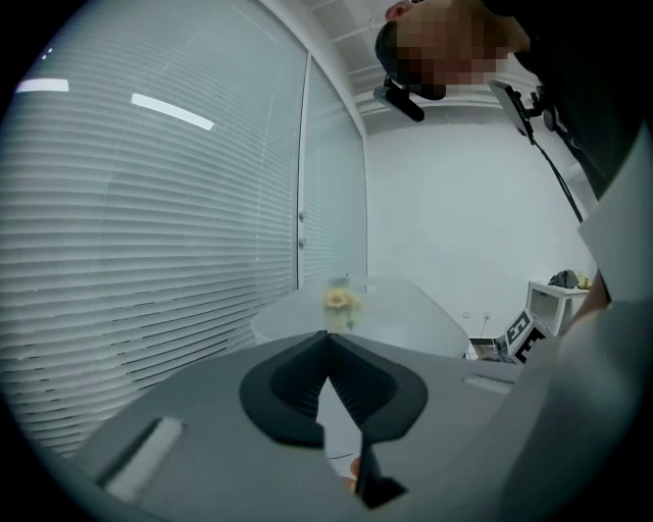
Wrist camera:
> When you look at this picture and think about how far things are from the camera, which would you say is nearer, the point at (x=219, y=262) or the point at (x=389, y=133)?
The point at (x=219, y=262).
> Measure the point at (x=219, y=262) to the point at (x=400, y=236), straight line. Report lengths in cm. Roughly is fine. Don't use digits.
One hundred sixty centimetres.
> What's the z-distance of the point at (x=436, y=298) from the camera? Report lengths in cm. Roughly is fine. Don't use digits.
One hundred thirty-nine centimetres.
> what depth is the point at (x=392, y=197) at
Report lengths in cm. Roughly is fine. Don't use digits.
One hundred fifty-six centimetres.
